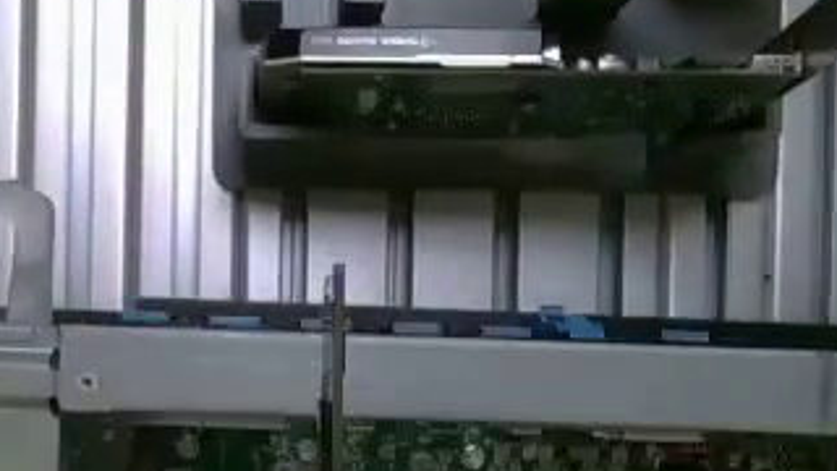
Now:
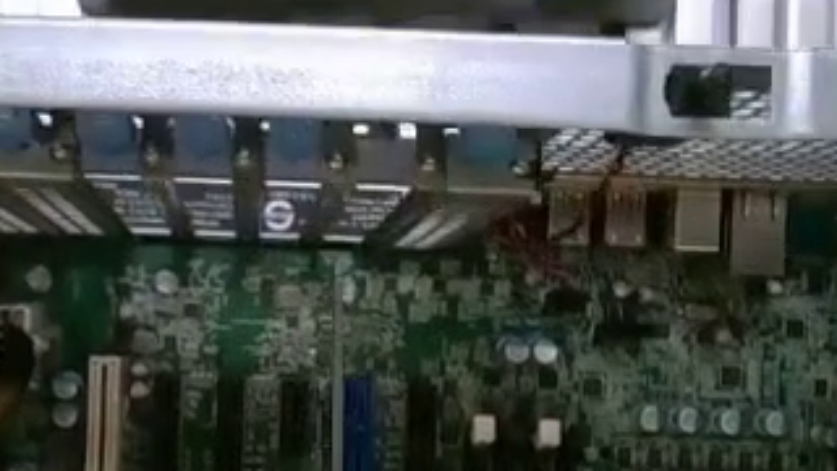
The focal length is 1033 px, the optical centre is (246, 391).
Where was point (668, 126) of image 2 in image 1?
out of view
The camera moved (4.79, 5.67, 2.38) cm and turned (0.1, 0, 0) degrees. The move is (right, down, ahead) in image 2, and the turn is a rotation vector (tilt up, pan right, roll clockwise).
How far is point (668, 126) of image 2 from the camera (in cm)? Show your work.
In image 1: out of view, so can't triangulate
Depth by eye ≈ 18.9 cm
